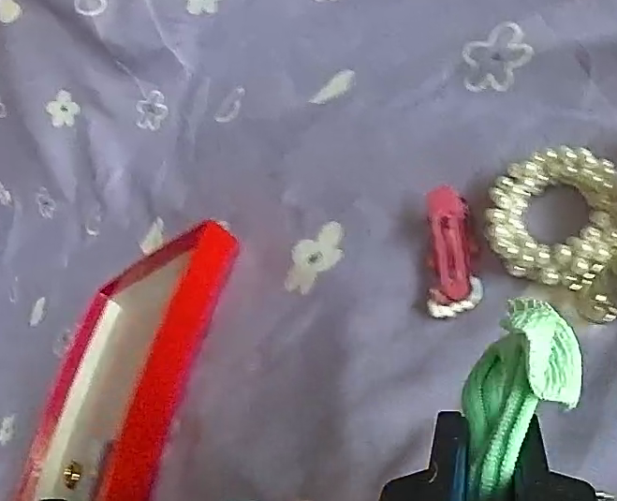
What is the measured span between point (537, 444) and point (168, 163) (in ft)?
1.739

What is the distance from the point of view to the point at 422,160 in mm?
287

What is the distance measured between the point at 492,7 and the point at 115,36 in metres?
0.422

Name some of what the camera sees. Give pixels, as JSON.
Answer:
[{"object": "green tie", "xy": [514, 388]}]

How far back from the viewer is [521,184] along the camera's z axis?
219 mm

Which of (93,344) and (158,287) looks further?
(93,344)

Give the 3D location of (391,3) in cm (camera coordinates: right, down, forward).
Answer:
(5.6, -19.5, 42.3)

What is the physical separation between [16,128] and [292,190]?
1.731ft

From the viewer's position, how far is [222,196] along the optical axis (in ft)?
1.488

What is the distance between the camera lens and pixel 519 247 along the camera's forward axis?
203 mm

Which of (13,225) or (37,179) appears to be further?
(13,225)

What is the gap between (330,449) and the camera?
8.73 inches

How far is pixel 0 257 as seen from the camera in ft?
2.774

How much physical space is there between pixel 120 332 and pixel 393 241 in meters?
0.314

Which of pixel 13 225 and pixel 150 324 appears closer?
pixel 150 324

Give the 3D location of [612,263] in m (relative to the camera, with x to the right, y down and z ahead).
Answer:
(0.101, 0.004, 0.174)

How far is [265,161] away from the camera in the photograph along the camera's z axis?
1.379ft

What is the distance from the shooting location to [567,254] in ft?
0.606
